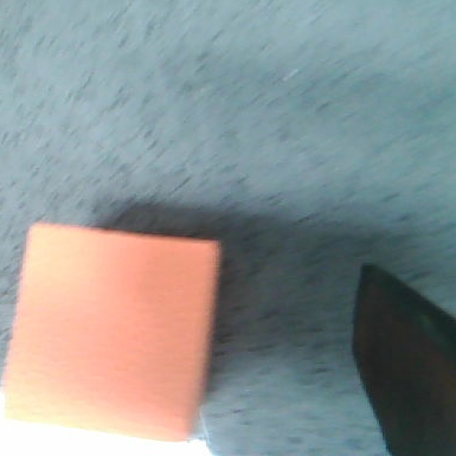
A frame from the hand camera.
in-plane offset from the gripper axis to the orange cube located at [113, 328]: 17 millimetres to the left; 37 millimetres down
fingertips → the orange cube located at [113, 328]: 61 millimetres
